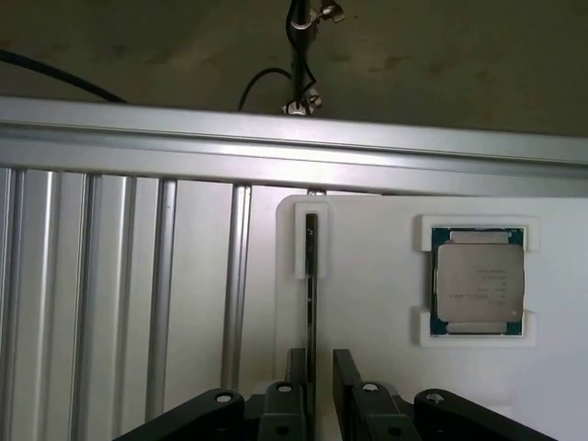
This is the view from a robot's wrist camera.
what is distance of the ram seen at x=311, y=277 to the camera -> Around 16.8cm.
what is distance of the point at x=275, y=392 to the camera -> Around 10.7cm.
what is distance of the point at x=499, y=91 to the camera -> Around 107.1cm.
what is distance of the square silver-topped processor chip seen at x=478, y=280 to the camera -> Around 17.2cm.
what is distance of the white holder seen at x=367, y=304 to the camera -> Around 18.5cm.
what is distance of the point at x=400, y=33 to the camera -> Around 107.5cm.
